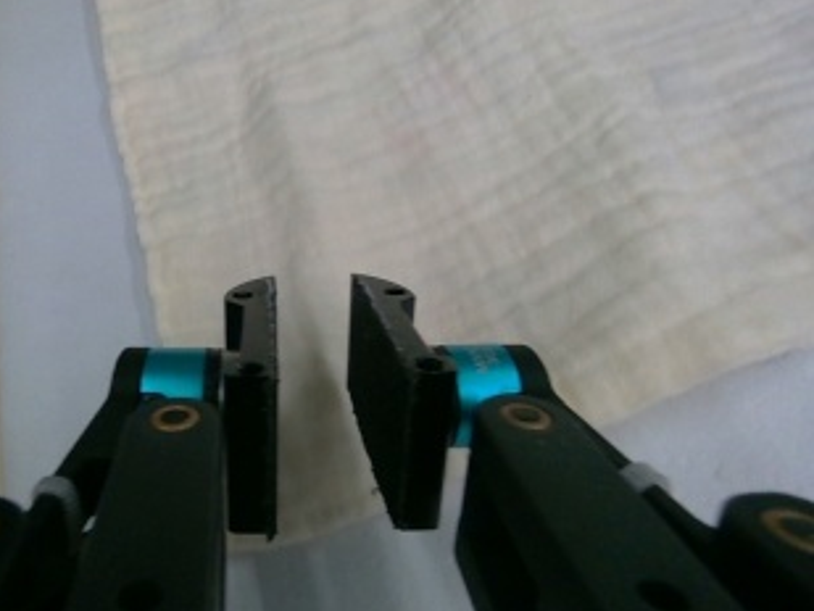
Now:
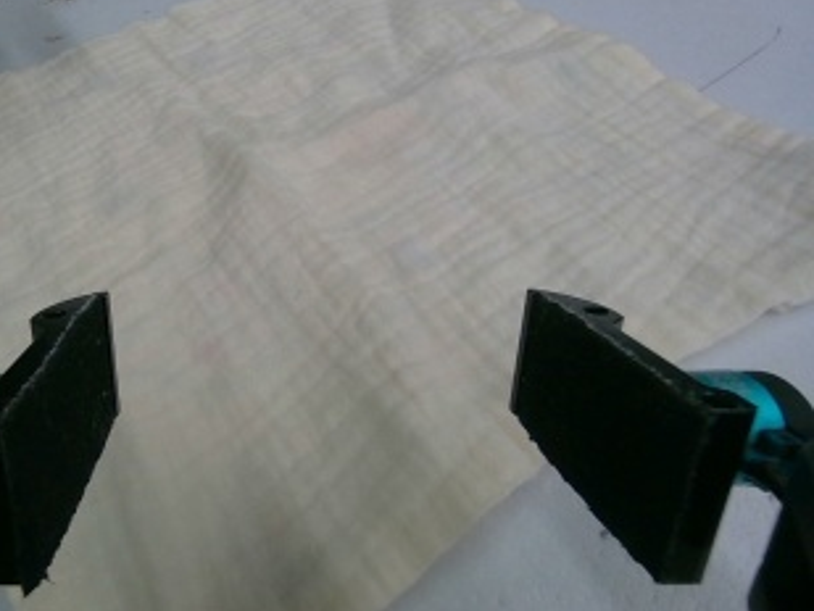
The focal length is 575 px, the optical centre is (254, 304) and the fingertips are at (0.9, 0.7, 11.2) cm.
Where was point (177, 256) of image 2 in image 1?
[384, 41]
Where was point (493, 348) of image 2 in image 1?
[773, 204]
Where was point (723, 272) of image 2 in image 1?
out of view
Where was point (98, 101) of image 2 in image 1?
out of view
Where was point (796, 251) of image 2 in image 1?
out of view
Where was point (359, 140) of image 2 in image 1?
out of view
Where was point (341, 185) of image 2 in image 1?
out of view
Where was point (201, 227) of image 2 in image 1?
[417, 16]
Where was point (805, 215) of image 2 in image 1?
out of view
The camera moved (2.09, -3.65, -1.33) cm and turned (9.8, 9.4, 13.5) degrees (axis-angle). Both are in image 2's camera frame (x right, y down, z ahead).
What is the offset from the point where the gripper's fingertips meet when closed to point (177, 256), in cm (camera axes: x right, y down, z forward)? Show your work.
Same point in image 1: (384, 41)
Lens distortion: small
Without the rotation = (384, 41) rotated by (-9.8, -9.4, -13.5) degrees = (235, 144)
Parallax in y = 144 - 256 = -112 px
Pixels from centre = 144 - 304 = -160 px
Depth = (focal length · move down - pixels from centre · move ahead) / parallax = (575 · (-3.65) - (-160) · (-1.33)) / (-112) = (-2098.75 - 212.8) / (-112) = -2311.55 / (-112) = 20.6 cm
Right of the camera = (x - centre x) · depth / focal length = (177 - 254) · 20.6 / 575 = -2.8 cm
Down from the camera = (y - centre y) · depth / focal length = (256 - 304) · 20.6 / 575 = -1.7 cm
Offset = (right, down, depth) - fingertips = (-2.8, -1.7, 20.6) - (0.9, 0.7, 11.2) = (-3.7, -2.4, 9.4) cm
Would closing now pinch that exact spot? no
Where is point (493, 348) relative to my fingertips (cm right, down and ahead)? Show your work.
Same point in image 1: (773, 204)
Lens distortion: small
Without the rotation = (773, 204) rotated by (-9.8, -9.4, -13.5) degrees = (592, 217)
Parallax in y = 217 - 348 = -131 px
Pixels from centre = 217 - 304 = -87 px
Depth = (focal length · move down - pixels from centre · move ahead) / parallax = (575 · (-3.65) - (-87) · (-1.33)) / (-131) = (-2098.75 - 115.71) / (-131) = -2214.46 / (-131) = 16.9 cm
Right of the camera = (x - centre x) · depth / focal length = (493 - 254) · 16.9 / 575 = 7.0 cm
Down from the camera = (y - centre y) · depth / focal length = (348 - 304) · 16.9 / 575 = 1.3 cm
Offset = (right, down, depth) - fingertips = (7.0, 1.3, 16.9) - (0.9, 0.7, 11.2) = (6.1, 0.6, 5.7) cm
Would closing now pinch that exact spot? no
